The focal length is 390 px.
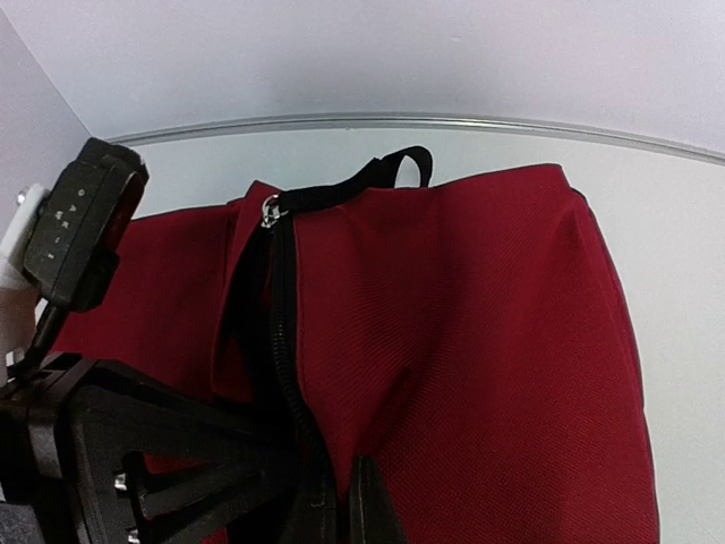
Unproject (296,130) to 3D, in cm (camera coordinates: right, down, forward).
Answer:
(-7.1, -17.2, 44.9)

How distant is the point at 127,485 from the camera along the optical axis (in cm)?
9.4

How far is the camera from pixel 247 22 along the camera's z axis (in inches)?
14.57

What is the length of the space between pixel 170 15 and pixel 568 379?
0.516 m

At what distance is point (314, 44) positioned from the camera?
391 mm

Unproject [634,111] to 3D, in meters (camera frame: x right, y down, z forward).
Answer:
(0.343, -0.197, 0.365)

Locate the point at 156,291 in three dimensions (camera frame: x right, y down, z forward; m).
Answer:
(-0.115, 0.011, 0.207)

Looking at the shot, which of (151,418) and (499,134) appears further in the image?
(499,134)

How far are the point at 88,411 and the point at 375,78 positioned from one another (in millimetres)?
440

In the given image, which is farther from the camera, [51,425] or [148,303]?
[148,303]

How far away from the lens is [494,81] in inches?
15.39

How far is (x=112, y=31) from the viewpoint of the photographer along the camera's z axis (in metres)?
0.377

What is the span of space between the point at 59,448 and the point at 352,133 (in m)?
0.421

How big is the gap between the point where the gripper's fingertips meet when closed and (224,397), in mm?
82

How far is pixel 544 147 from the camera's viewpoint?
38.0 cm

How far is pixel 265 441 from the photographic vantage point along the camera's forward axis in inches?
4.98

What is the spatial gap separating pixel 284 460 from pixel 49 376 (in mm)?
88

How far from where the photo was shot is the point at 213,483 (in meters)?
0.116

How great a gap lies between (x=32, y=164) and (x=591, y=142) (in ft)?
2.602

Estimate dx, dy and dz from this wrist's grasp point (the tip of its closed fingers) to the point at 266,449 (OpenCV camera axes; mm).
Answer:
(-33, 11, 31)

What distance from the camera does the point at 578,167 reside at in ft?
1.183

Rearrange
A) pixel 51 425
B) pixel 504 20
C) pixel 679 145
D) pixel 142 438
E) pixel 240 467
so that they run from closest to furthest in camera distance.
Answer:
pixel 51 425, pixel 142 438, pixel 240 467, pixel 504 20, pixel 679 145

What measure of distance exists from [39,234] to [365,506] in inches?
4.45

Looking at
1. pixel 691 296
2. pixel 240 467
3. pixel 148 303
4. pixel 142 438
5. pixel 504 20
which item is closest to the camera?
pixel 142 438

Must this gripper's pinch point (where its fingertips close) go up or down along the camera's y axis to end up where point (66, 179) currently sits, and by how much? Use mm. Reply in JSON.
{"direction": "up", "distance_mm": 79}

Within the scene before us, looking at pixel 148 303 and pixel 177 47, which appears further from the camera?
pixel 177 47

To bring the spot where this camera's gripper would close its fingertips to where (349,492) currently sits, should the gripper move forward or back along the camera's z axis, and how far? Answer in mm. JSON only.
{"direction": "back", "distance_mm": 19}
